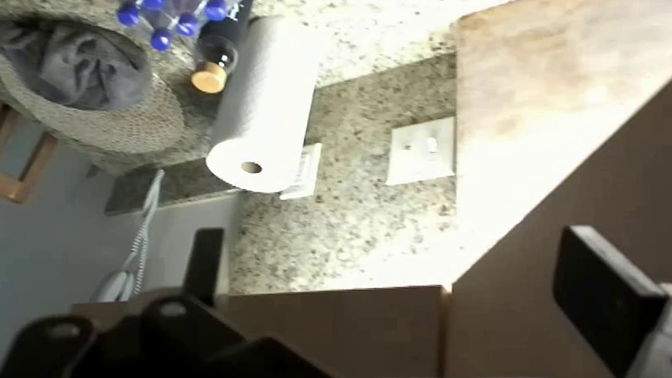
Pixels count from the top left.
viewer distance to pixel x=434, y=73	112.9 centimetres
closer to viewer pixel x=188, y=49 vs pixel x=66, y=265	Pixel x=188, y=49
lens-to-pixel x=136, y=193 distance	142.7 centimetres
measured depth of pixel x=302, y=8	109.4 centimetres
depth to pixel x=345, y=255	102.5 centimetres
